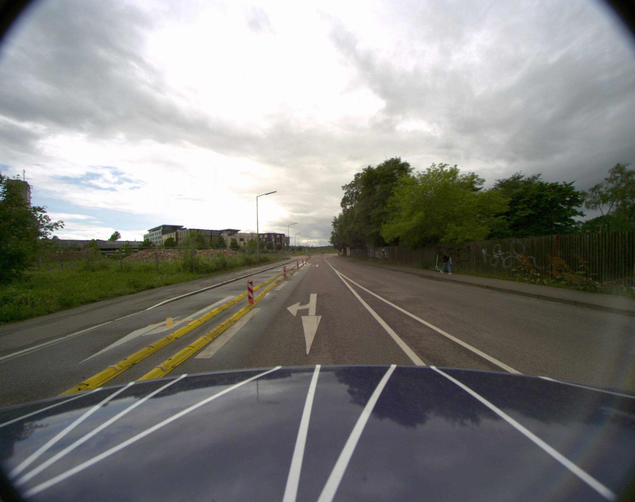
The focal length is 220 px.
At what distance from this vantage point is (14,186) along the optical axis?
10.3 m

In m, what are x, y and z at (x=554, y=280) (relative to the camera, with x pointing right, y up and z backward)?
(9.62, -1.11, -9.10)

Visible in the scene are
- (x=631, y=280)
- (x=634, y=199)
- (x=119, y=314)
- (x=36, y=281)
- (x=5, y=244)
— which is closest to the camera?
(x=119, y=314)

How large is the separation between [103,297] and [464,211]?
65.0 ft

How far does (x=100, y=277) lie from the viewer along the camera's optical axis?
45.7 feet

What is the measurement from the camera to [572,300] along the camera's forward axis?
7015mm

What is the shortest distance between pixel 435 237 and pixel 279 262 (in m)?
24.9

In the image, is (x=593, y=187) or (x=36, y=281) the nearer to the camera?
(x=36, y=281)

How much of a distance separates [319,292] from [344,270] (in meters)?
11.0

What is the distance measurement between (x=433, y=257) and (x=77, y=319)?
1938cm

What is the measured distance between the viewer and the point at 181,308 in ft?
23.2

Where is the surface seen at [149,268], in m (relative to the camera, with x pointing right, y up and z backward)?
(-12.05, -1.07, -15.83)

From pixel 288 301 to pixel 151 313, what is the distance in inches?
160

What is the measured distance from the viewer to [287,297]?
825 cm

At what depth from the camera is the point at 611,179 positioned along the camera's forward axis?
156 ft

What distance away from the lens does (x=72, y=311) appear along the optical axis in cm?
654

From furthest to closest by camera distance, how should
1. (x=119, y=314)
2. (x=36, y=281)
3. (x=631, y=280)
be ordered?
1. (x=36, y=281)
2. (x=631, y=280)
3. (x=119, y=314)

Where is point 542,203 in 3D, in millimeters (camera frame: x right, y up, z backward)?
(45932, 10180, -45846)

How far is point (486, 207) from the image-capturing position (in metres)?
15.7

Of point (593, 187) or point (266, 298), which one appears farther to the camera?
point (593, 187)

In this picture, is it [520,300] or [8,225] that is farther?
[8,225]

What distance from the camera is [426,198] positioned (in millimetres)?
19427

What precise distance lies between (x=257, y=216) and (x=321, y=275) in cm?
1466
